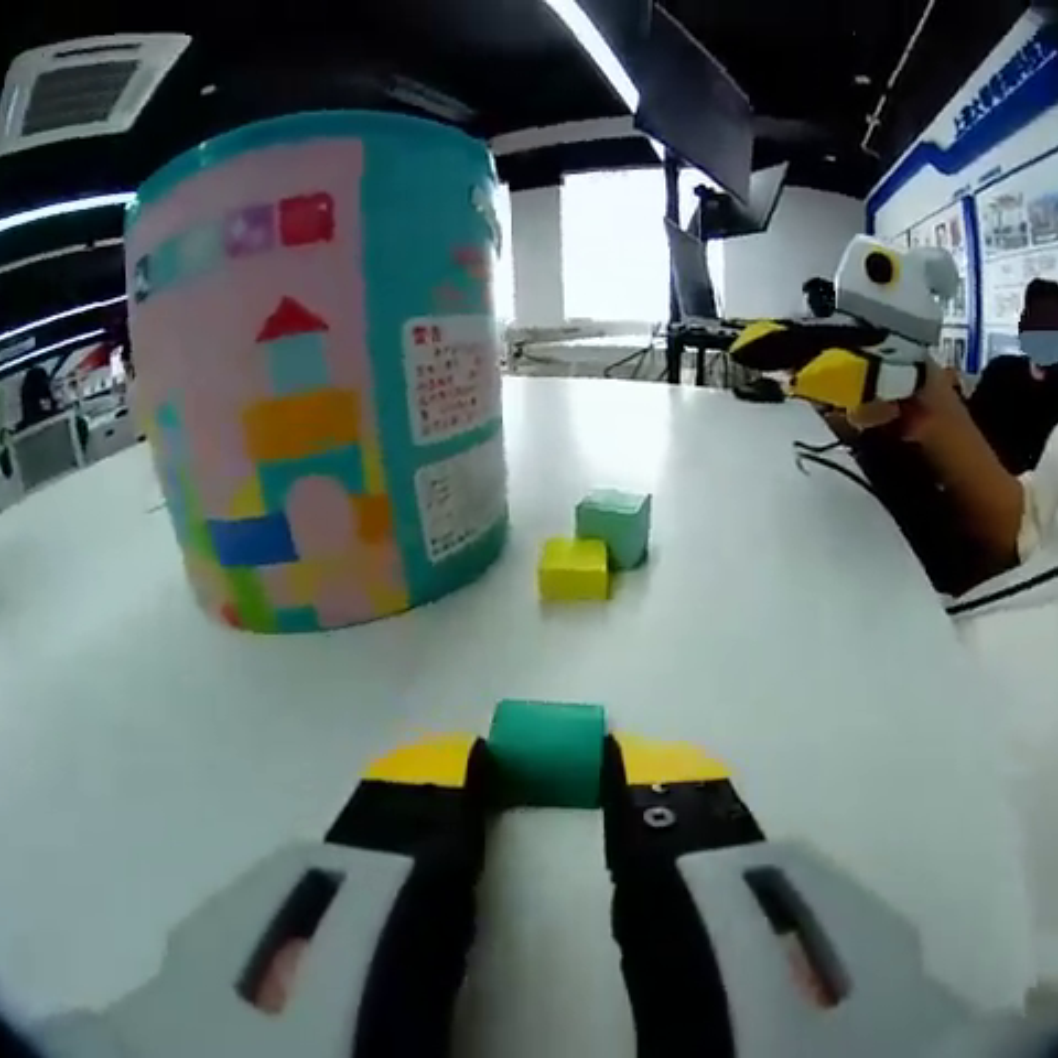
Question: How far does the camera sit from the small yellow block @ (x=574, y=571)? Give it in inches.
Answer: about 7.5 in

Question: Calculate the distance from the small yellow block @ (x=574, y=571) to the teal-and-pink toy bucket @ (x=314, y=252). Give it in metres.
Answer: about 0.157 m

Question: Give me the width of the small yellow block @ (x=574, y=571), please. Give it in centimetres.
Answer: about 2.8 cm

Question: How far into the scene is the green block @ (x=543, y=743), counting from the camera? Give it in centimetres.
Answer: about 11.2 cm

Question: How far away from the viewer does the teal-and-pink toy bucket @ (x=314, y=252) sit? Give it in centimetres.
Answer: about 11.9 cm

